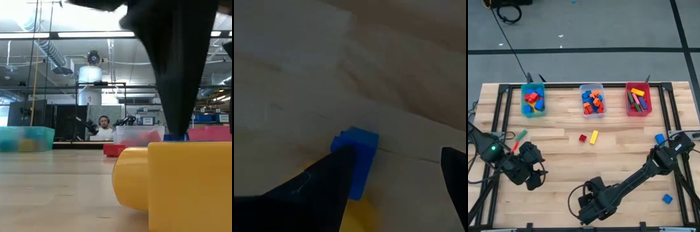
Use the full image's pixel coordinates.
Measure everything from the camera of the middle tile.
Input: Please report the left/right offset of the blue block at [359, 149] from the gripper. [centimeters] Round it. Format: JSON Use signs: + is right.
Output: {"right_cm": -2}
